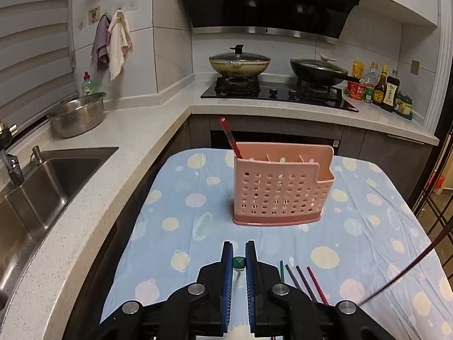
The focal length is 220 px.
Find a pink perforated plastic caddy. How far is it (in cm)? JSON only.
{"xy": [282, 188], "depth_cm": 35.8}
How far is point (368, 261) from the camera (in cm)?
34.3
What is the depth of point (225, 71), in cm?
93.4
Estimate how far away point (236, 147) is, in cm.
31.4
